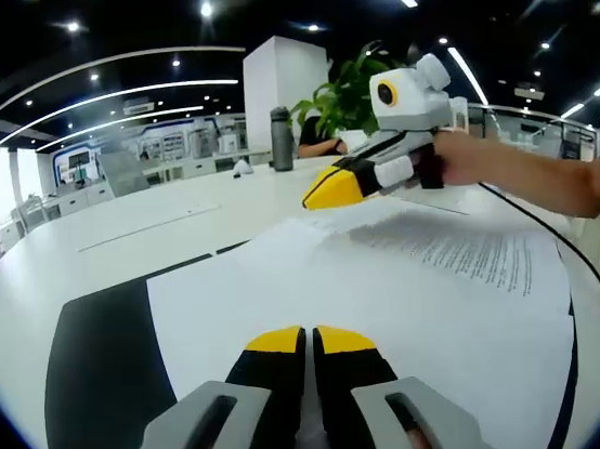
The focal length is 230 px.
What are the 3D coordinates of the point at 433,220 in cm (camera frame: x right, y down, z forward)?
(17.2, -0.5, 26.0)

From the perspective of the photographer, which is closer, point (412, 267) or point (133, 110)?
point (412, 267)

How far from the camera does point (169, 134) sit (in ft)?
15.570

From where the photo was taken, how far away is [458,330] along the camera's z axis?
9.9 cm

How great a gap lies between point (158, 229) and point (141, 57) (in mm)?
4436

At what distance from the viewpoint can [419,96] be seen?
0.535 ft

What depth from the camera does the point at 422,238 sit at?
0.703ft

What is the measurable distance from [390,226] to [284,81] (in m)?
3.413

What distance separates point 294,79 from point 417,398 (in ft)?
12.186

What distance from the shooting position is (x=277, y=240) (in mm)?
241

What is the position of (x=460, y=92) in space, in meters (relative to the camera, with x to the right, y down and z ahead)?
(3.485, -2.863, 3.438)

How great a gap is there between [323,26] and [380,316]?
4061 mm

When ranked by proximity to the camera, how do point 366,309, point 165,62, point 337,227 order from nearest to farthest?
1. point 366,309
2. point 337,227
3. point 165,62

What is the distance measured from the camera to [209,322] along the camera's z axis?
13.0 cm

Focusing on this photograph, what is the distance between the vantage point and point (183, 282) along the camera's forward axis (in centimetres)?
17.4

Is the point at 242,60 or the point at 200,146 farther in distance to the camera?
the point at 242,60

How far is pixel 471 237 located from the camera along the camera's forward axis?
200 mm

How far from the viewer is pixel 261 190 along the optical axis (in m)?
0.502

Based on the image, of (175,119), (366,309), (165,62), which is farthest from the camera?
(175,119)

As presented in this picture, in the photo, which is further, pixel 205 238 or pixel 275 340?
pixel 205 238

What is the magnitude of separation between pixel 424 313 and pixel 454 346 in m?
0.033

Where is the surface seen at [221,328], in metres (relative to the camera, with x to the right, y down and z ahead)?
(-0.049, 0.065, 0.126)

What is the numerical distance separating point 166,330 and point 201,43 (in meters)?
4.266
